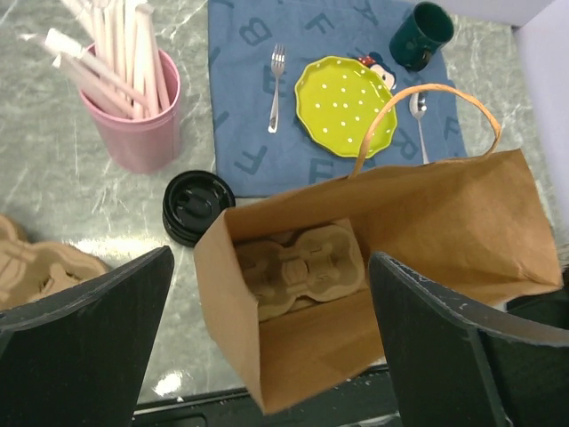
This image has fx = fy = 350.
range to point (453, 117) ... 70.1 cm
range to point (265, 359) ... 27.4 cm
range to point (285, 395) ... 20.4 cm
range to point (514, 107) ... 76.9 cm
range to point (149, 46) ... 37.4 cm
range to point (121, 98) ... 40.8 cm
